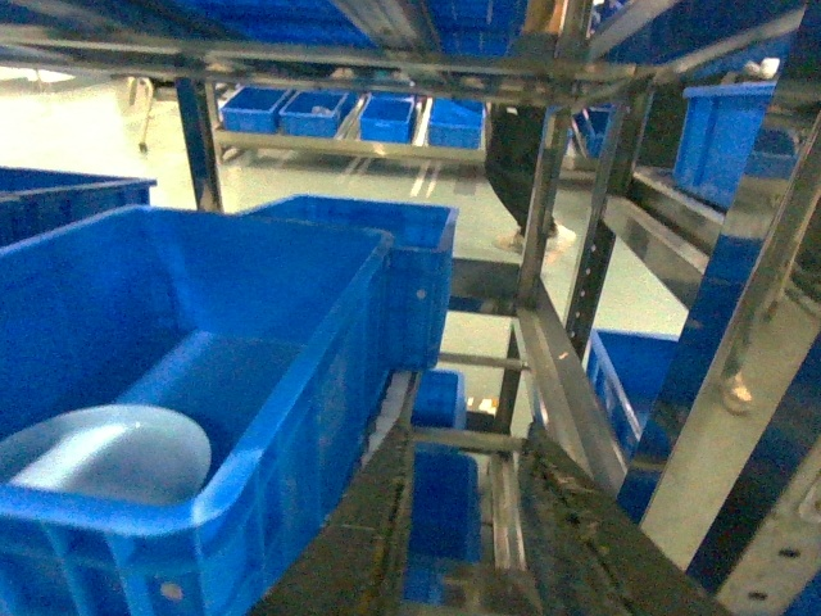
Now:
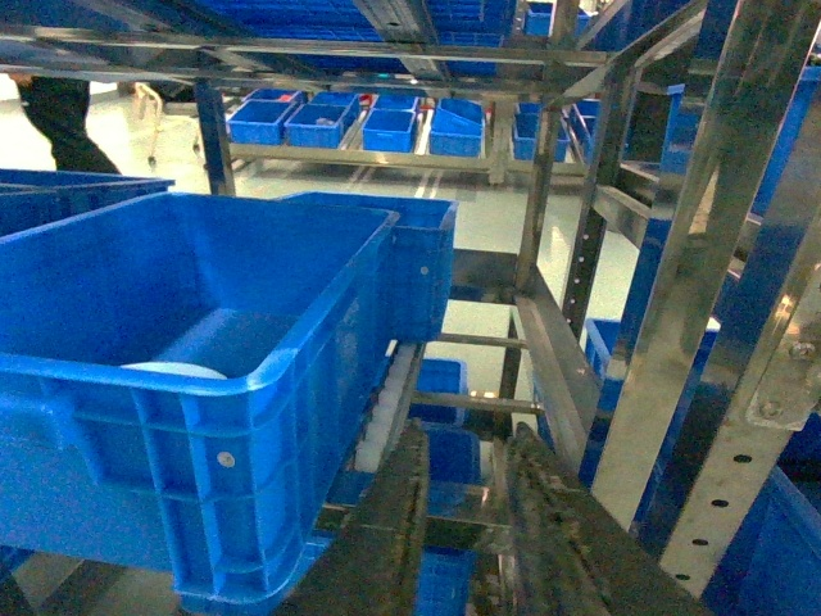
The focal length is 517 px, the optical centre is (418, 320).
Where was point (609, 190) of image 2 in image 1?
[621, 202]
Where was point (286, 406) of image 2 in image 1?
[249, 518]
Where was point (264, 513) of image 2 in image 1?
out of view
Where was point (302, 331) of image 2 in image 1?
[272, 418]
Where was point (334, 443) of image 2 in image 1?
[315, 518]
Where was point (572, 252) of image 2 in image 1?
[579, 261]
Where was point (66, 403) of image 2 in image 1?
out of view
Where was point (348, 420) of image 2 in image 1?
[332, 482]
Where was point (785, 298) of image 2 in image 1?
out of view
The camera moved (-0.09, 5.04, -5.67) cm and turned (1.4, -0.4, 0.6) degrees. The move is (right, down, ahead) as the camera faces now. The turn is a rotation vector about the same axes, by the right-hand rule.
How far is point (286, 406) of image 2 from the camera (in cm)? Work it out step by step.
In image 1: (249, 518)
Lens distortion: small
Without the rotation = (249, 518) rotated by (-1.4, 0.4, -0.6) degrees = (254, 534)
Parallax in y = 534 - 406 = 128 px
Pixels from centre = 534 - 320 = 214 px
Depth = (focal length * move down - pixels from centre * move ahead) / parallax = (517 * 5.04 - 214 * (-5.67)) / 128 = (2605.68 - (-1213.38)) / 128 = 3819.06 / 128 = 29.8 cm
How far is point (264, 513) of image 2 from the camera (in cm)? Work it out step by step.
In image 1: out of view, so can't triangulate
Estimated depth ≈ 30.6 cm
